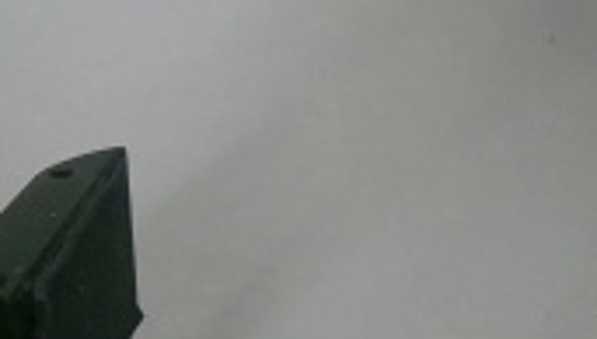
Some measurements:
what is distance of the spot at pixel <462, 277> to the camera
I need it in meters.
It's 0.192 m away.
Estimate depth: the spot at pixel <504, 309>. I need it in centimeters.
19.2 cm or so.
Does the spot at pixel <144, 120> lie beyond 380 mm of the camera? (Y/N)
N
